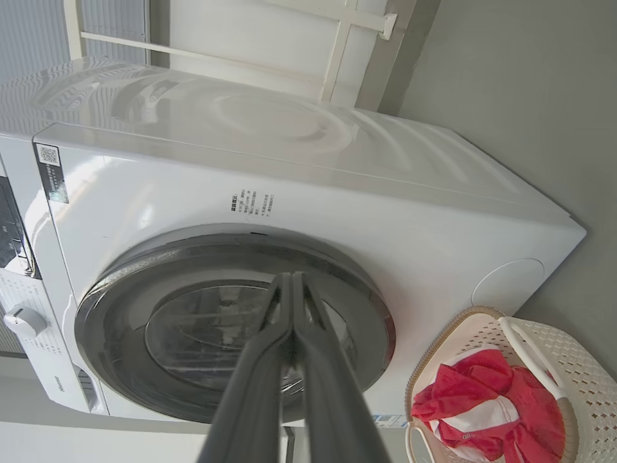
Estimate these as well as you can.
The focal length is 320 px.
### The code sticker seen at (x=48, y=154) is how far from the camera in cm?
It's 31.1 cm away.

### Between the spot at (x=81, y=307) and the code sticker seen at (x=48, y=154), what's the distance in cm?
That's roughly 20.0 cm.

### For the log: distance between the spot at (x=366, y=118) and the spot at (x=567, y=78) in cm?
About 33.0 cm, straight-line.

### How far does the camera sit from the spot at (x=126, y=381) in cm?
Maybe 49.2 cm.

